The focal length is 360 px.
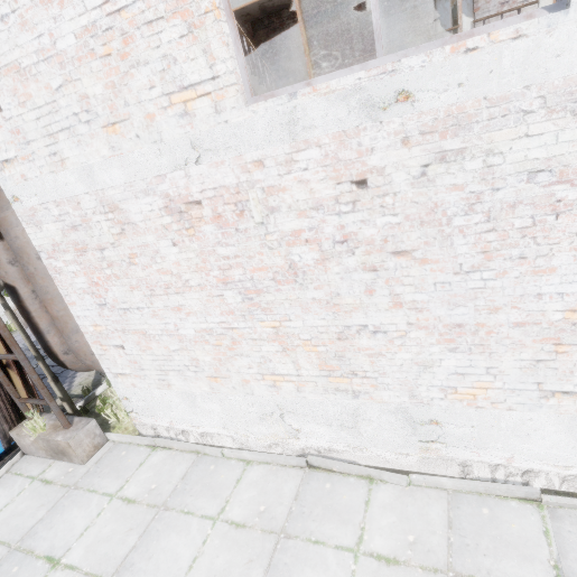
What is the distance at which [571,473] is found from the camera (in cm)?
386

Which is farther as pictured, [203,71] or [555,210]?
[203,71]

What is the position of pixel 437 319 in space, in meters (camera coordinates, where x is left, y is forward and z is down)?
(-1.59, 3.70, 0.34)

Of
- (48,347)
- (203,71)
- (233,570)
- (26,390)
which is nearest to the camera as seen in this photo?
(203,71)

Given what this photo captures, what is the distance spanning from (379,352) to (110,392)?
731 centimetres

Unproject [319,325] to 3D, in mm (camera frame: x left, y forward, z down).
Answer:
(-390, 4303, 456)

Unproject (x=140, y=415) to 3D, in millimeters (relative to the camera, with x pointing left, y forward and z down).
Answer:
(2705, 6677, 2350)

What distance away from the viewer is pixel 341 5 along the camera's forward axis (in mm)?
10387

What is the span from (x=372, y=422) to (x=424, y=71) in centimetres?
395

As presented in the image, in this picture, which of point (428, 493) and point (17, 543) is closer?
point (428, 493)

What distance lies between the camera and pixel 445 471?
455 cm

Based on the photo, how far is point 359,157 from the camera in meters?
3.33

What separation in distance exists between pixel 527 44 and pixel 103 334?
20.8 feet

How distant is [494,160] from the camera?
115 inches

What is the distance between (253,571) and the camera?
411cm

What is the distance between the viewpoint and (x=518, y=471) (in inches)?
162

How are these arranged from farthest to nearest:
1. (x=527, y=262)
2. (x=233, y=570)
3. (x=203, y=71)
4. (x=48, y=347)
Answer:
1. (x=48, y=347)
2. (x=233, y=570)
3. (x=203, y=71)
4. (x=527, y=262)

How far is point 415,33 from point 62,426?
72.3ft

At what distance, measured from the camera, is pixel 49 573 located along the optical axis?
4.83 metres

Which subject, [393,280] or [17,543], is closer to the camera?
[393,280]

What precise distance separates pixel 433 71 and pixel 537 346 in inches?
107

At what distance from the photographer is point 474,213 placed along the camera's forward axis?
10.3 feet

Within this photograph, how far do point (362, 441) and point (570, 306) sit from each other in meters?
3.07
